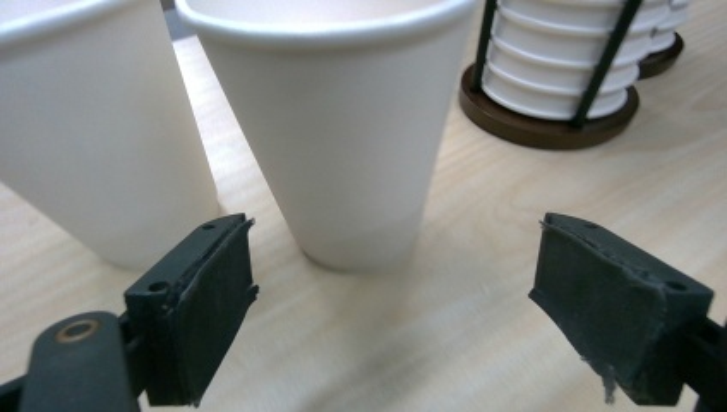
Input: Verify: the point at 434,35 has smaller depth from the camera than the point at 554,351.
A: No
B: Yes
Output: B
Input: I need the actual distance from the point at 100,199 to the point at 626,91, not the on-screen one.
A: 6.0 in
B: 11.0 in
Output: B
Input: What is the distance between the camera and the point at 626,91?
A: 13.1 in
B: 5.9 in
C: 19.5 in
D: 8.8 in
Output: D
Input: Which sits in front relative to the camera, the point at 400,320 or the point at 504,102?
A: the point at 400,320
B: the point at 504,102
Output: A
